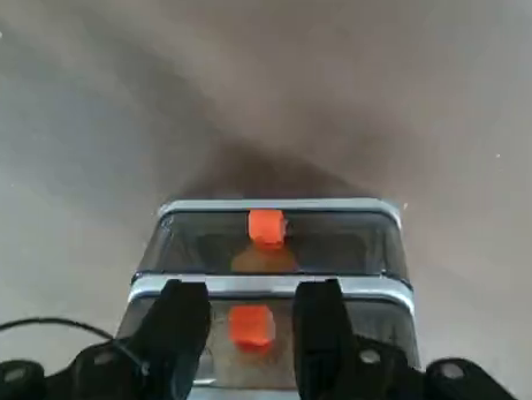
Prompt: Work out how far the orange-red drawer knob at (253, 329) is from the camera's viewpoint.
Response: 16.9 cm

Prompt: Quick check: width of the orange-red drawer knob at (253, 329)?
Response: 1.8 cm

